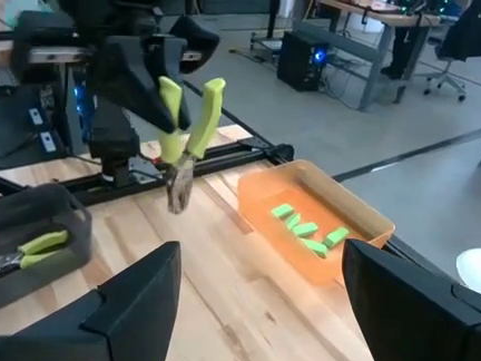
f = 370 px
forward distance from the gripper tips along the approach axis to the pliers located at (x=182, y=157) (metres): 0.213
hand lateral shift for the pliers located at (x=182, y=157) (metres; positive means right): -0.059
